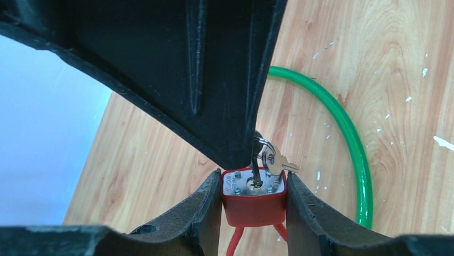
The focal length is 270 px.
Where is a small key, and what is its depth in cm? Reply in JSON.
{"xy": [276, 163], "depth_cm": 13.2}
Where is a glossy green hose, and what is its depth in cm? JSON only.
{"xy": [283, 73], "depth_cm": 29.9}
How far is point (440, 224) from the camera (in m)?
0.187
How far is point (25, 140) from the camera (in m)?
0.479
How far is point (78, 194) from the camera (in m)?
0.508
